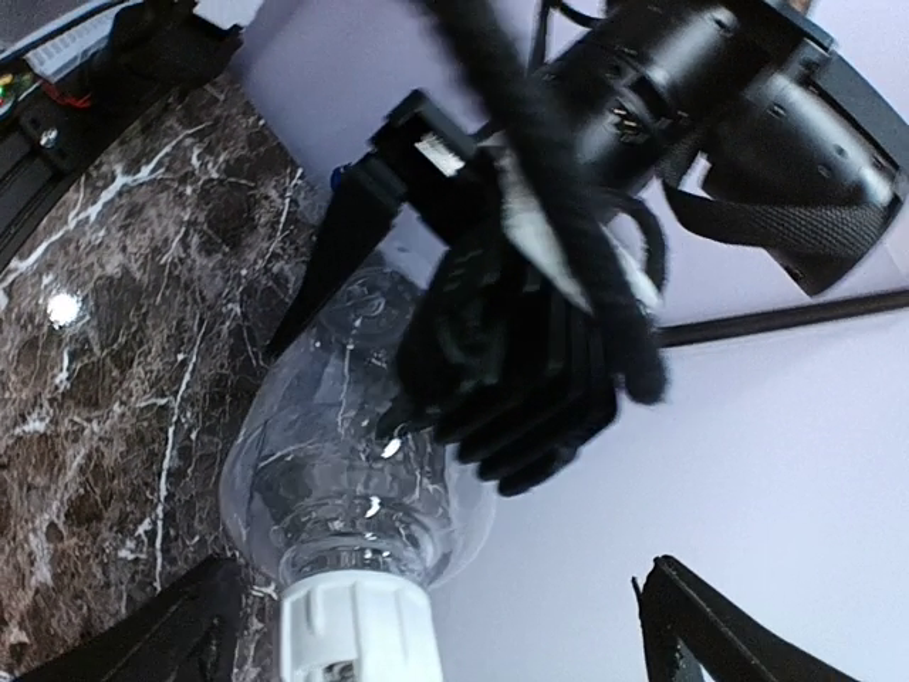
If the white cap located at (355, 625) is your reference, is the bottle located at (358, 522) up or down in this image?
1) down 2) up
2

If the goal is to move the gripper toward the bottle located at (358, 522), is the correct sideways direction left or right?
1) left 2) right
1

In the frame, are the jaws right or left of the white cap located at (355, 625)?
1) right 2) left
1

